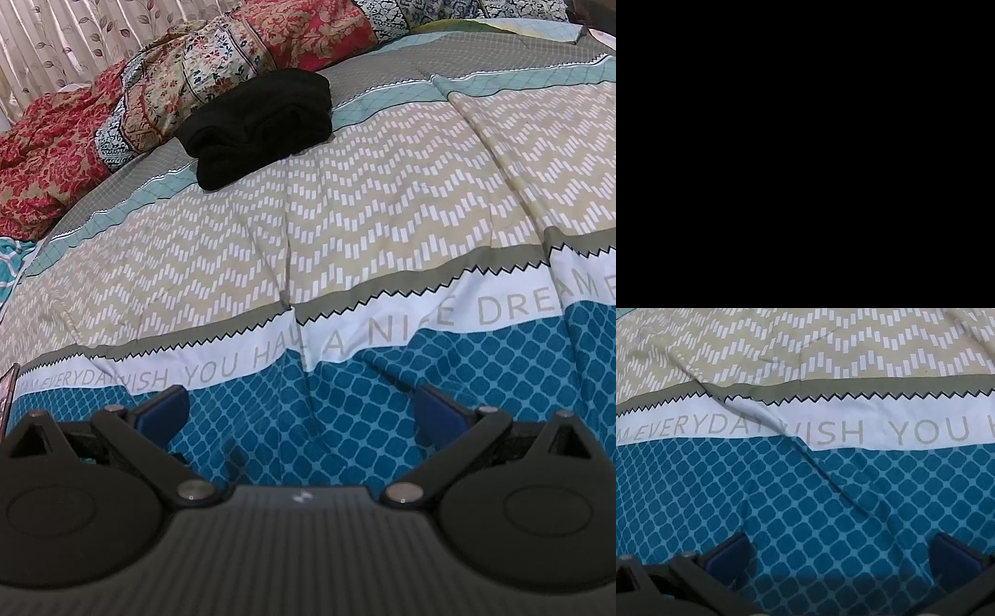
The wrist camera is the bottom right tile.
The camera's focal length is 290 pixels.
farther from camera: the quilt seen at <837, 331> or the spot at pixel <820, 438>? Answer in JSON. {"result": "quilt seen at <837, 331>"}
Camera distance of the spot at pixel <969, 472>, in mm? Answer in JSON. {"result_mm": 151}
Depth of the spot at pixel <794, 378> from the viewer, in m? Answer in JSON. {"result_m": 0.216}
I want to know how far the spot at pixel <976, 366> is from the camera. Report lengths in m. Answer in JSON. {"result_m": 0.179}
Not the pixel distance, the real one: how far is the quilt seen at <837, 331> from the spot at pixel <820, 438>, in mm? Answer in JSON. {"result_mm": 108}
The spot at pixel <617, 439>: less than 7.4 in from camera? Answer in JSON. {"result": false}
